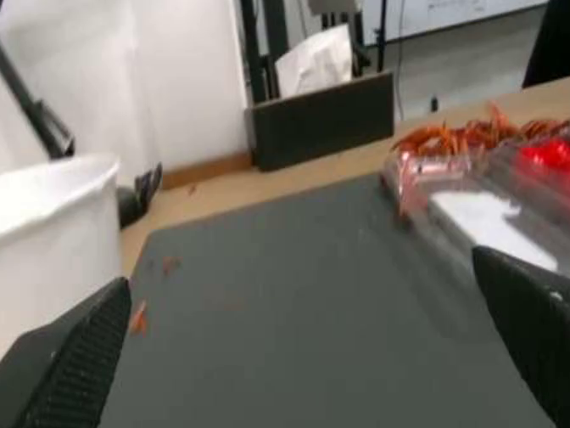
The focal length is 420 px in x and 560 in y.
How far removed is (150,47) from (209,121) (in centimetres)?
11.9

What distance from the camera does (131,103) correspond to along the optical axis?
0.642m

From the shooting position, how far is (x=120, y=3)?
0.629 m

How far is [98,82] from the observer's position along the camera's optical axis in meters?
0.636

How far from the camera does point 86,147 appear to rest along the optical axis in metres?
0.637

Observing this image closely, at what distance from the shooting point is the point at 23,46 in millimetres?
600

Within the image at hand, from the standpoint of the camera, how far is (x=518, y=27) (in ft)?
7.875

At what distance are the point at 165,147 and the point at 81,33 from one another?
0.583 feet

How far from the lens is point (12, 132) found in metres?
0.613

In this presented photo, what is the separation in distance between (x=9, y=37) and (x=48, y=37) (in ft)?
0.179

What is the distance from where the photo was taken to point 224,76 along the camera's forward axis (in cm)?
66.5

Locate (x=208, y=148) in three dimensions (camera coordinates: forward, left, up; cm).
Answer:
(67.6, 12.6, 8.0)

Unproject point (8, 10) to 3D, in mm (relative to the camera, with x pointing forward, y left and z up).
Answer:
(589, 403, 223)

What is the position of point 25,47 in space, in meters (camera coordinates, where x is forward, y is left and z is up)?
(0.600, 0.387, 0.186)

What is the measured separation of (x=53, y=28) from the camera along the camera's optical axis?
607mm
